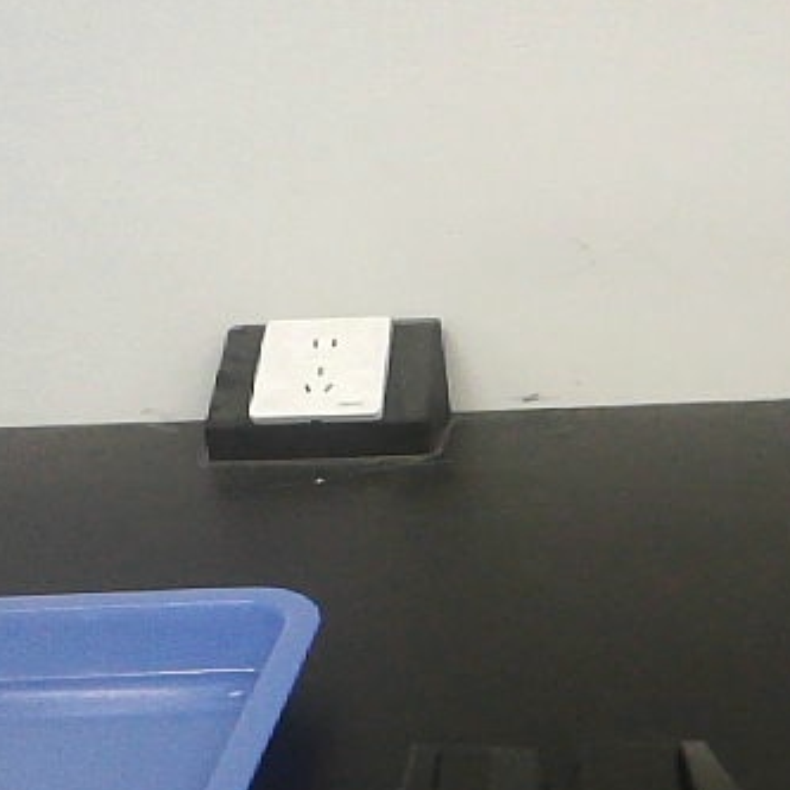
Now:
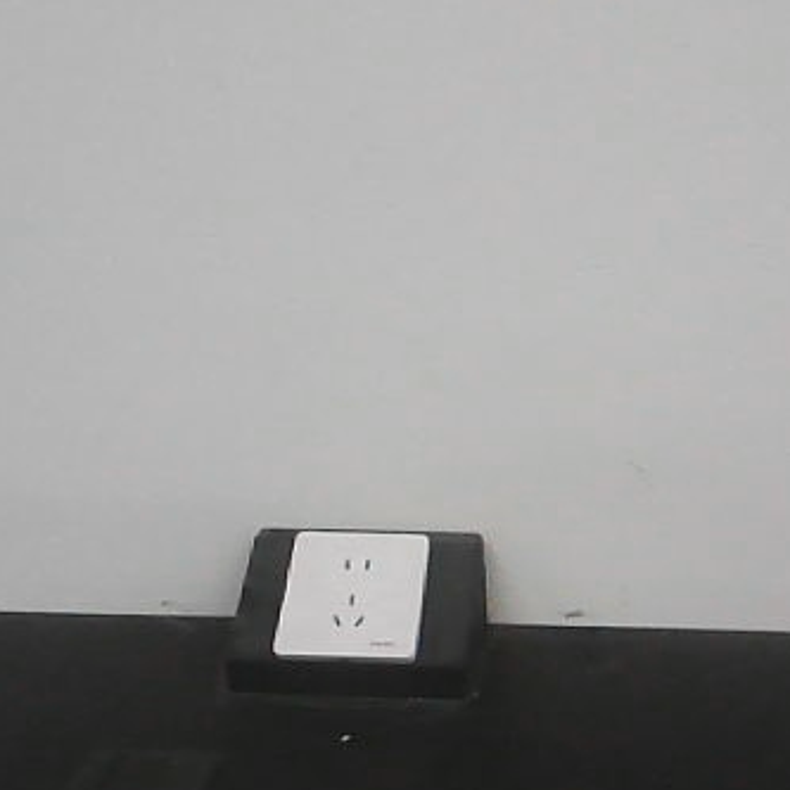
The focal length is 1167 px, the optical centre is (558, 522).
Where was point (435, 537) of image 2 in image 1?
[396, 321]
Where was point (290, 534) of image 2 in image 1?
[261, 326]
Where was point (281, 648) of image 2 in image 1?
[256, 413]
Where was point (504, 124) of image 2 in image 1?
out of view
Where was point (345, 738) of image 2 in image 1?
[317, 481]
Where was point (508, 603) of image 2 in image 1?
[470, 391]
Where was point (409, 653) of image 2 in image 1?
[375, 410]
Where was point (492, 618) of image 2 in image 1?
[455, 404]
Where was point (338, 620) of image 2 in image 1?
[308, 388]
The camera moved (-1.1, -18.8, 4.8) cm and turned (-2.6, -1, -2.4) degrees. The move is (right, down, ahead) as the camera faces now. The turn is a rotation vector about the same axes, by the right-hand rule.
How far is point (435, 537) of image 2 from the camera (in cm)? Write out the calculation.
Match in image 1: (396, 321)
Lens distortion: small
Corrected for the turn = (396, 321) rotated by (2.6, 1, 2.4) degrees = (425, 260)
Parallax in y = 260 - 537 = -277 px
Pixels from centre = 260 - 522 = -262 px
Depth = (focal length · move down - pixels from centre · move ahead) / parallax = (1167 · (-18.8) - (-262) · 4.8) / (-277) = (-21939.6 - (-1257.6)) / (-277) = -20682 / (-277) = 74.7 cm
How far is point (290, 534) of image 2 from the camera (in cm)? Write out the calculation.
Match in image 1: (261, 326)
Lens distortion: small
Corrected for the turn = (261, 326) rotated by (2.6, 1, 2.4) degrees = (290, 260)
Parallax in y = 260 - 534 = -274 px
Pixels from centre = 260 - 522 = -262 px
Depth = (focal length · move down - pixels from centre · move ahead) / parallax = (1167 · (-18.8) - (-262) · 4.8) / (-274) = (-21939.6 - (-1257.6)) / (-274) = -20682 / (-274) = 75.5 cm
